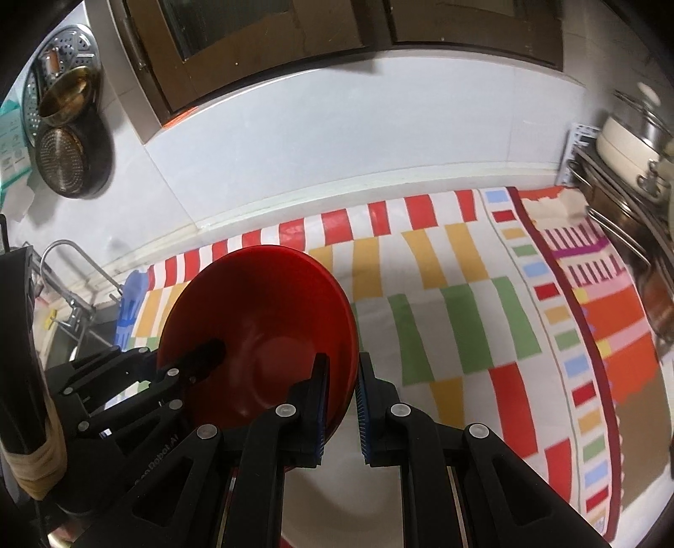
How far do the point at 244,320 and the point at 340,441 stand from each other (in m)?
0.153

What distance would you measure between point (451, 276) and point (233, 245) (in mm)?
332

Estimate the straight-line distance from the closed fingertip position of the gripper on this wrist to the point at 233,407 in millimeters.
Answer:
75

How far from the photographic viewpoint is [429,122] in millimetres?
291

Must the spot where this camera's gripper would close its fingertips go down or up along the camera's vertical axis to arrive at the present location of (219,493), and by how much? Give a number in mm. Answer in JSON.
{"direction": "down", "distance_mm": 21}

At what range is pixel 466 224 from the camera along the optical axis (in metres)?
0.341

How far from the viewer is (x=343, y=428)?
227mm

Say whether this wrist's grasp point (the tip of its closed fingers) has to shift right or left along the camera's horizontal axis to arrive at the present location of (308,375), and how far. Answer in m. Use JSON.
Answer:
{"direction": "left", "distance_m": 0.021}

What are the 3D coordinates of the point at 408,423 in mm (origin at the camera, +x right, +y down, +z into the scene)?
(21, 40, 70)

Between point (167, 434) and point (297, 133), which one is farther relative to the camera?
point (297, 133)

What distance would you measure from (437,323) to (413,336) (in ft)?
0.103

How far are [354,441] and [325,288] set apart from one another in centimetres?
17.5

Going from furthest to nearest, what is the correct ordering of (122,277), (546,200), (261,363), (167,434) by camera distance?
(122,277)
(546,200)
(261,363)
(167,434)

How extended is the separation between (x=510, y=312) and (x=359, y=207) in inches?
10.00

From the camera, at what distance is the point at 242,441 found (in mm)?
67

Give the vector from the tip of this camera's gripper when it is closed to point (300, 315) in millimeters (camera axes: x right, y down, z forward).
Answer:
(-25, -21, 25)

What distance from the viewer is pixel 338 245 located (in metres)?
0.363

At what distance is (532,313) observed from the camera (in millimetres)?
245

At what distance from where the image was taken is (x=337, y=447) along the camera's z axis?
216 millimetres

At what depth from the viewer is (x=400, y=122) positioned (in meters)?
0.293

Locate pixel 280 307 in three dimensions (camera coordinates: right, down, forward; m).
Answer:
(-0.037, 0.011, 0.157)

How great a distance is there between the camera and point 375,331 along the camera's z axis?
0.912ft

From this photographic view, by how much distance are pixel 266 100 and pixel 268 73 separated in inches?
1.59

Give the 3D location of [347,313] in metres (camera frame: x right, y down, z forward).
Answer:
(0.003, 0.010, 0.106)

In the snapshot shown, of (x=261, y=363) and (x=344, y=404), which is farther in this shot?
(x=261, y=363)

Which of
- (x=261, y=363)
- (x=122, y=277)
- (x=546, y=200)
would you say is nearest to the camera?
(x=261, y=363)

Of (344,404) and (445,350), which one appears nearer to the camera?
(344,404)
